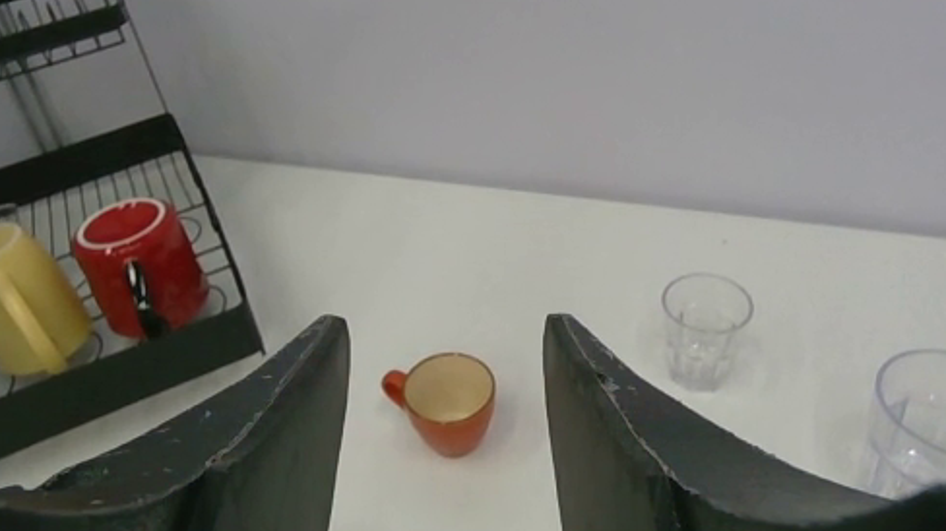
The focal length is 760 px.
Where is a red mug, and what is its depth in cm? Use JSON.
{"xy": [134, 252], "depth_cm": 58.0}
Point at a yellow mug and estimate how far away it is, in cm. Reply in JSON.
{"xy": [22, 307], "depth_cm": 55.7}
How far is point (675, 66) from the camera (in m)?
0.68
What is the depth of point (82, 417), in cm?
55.6
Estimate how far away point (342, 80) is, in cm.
80.6
